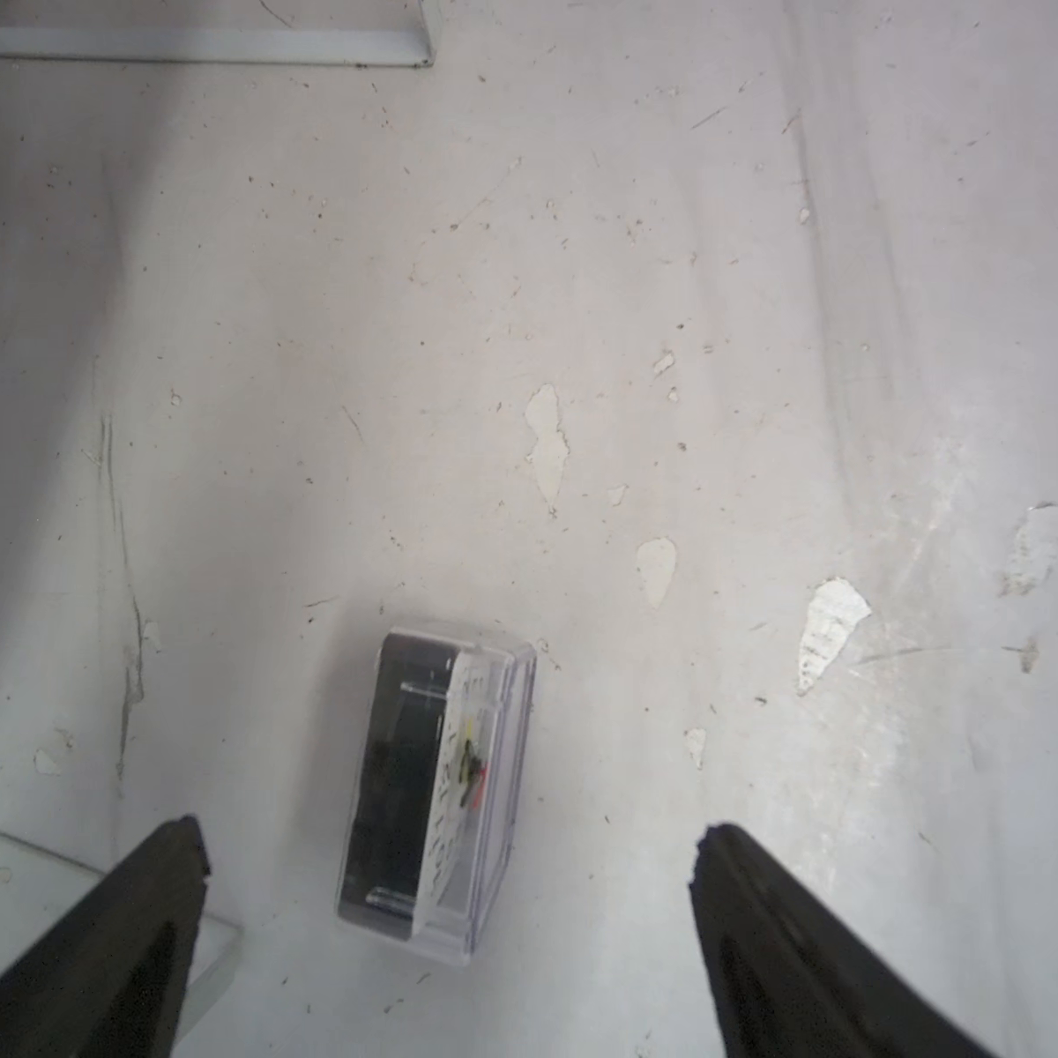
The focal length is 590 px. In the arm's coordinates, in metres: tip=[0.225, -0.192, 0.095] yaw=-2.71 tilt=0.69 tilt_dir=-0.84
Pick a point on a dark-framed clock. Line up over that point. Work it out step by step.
Dark-framed clock: pixel (413, 734)
Spot straight below the gripper: (504, 792)
Offset right in the picture ≈ -0.015 m
Offset up in the picture ≈ 0.015 m
Picture right, in the arm's axes = (cos(yaw), sin(yaw)) = (cos(-2.71), sin(-2.71)) = (-0.908, -0.418)
Picture up, in the arm's axes = (-sin(yaw), cos(yaw)) = (0.418, -0.908)
Move = offset right × picture right + offset up × picture up = -0.015 × (-0.908, -0.418) + 0.015 × (0.418, -0.908) = (0.020, -0.007) m
New position = tip + move = (0.225, -0.192) + (0.020, -0.007) = (0.245, -0.199) m
Length of the move = √(0.020² + (-0.007)²) = 0.021 m
Lined up before moving (within 0.02 m)? 0.021 ≥ 0.02, so no
